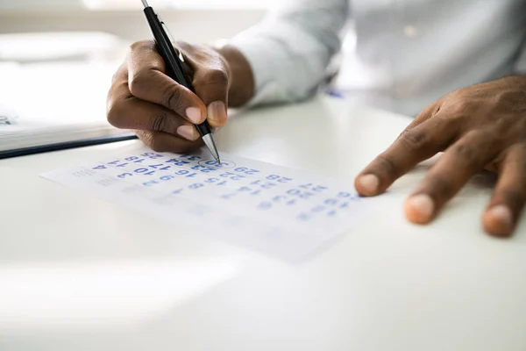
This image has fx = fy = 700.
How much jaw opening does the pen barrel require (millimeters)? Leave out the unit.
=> 11
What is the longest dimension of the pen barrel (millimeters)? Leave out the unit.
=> 104
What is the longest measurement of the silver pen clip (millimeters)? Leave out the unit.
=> 39
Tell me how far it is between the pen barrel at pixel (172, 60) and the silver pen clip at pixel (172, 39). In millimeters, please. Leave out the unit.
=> 30
